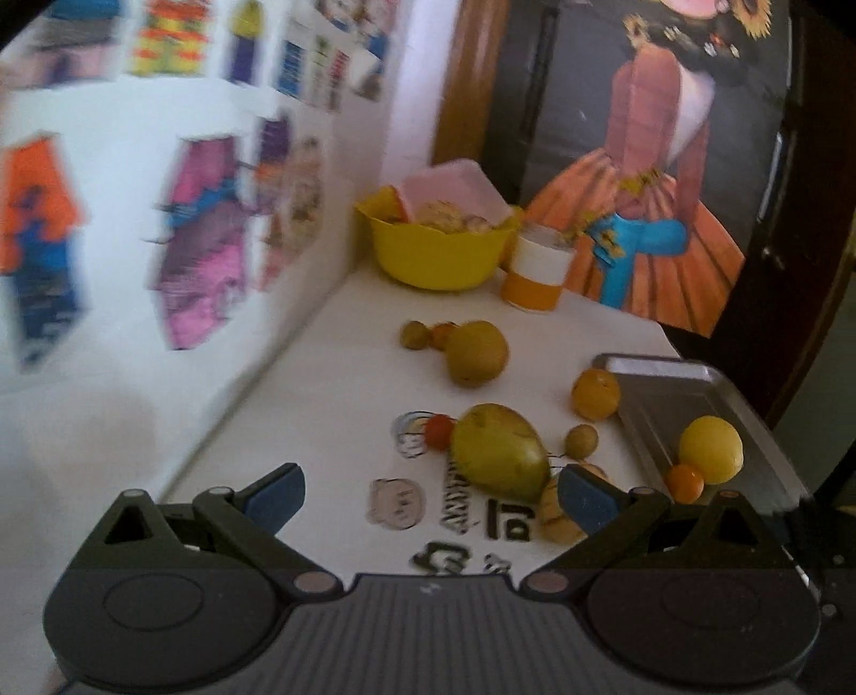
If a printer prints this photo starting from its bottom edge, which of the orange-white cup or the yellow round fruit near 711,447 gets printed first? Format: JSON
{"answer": "the yellow round fruit"}
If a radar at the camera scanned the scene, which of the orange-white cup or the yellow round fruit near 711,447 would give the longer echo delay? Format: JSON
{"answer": "the orange-white cup"}
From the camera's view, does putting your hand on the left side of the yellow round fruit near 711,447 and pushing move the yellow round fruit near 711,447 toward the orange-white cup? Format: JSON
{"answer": "no"}
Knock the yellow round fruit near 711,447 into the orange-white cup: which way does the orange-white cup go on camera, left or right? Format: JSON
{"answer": "left"}
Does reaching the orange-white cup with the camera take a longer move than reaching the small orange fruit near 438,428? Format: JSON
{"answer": "yes"}
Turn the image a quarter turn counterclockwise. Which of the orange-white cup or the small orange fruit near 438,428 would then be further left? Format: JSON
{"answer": "the orange-white cup"}
